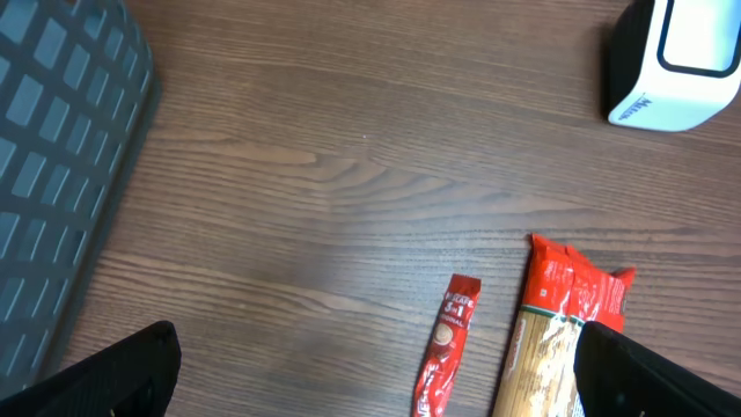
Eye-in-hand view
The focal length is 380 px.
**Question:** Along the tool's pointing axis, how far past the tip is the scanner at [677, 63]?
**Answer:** Around 27.3 centimeters to go.

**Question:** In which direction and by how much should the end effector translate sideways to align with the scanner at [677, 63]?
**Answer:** Roughly 26.2 centimeters right for the scanner at [677, 63].

